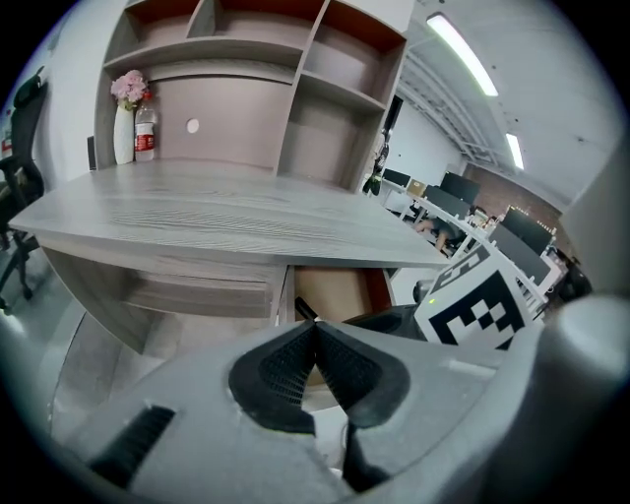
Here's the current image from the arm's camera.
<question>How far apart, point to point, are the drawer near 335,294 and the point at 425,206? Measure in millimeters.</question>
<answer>2526 mm.</answer>
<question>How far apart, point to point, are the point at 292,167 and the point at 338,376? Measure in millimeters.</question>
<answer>540 mm.</answer>
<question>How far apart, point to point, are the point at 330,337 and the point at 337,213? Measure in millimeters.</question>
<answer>197 mm.</answer>
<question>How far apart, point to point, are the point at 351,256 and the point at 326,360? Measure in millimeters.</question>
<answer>99 mm.</answer>
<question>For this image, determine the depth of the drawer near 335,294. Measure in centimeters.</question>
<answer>27.3 cm.</answer>
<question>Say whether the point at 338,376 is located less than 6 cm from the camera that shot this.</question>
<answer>No.</answer>
